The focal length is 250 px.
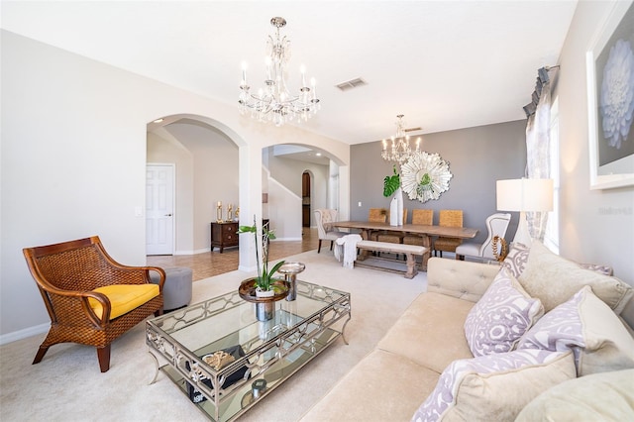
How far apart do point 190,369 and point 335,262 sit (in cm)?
362

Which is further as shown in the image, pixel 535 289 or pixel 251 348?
pixel 251 348

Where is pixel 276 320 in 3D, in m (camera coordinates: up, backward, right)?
(-0.86, -1.93, -0.31)

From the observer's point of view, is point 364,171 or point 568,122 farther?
point 364,171

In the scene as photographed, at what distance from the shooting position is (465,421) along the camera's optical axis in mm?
607

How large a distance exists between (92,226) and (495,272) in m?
3.81

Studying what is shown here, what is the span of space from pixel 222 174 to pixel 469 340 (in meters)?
6.06

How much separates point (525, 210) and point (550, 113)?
143 cm

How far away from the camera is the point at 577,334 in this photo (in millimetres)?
685

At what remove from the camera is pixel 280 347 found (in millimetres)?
1574

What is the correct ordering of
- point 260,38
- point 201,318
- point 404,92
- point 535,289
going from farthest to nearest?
1. point 404,92
2. point 260,38
3. point 201,318
4. point 535,289

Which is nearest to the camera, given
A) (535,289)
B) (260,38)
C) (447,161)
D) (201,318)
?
(535,289)

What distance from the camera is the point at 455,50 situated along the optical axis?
8.07 feet

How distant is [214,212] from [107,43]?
413cm

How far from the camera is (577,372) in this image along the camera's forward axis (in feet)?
2.19

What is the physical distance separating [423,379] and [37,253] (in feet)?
9.20

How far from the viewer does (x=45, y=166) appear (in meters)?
2.34

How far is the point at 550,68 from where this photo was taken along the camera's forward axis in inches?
97.4

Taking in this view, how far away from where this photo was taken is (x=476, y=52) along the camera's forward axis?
8.20 feet

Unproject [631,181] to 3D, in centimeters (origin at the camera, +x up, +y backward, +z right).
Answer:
(12, -100, 128)

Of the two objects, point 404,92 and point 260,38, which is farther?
point 404,92

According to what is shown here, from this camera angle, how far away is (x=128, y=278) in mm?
2363

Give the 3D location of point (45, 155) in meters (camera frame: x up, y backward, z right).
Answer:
(0.53, -2.33, -2.57)
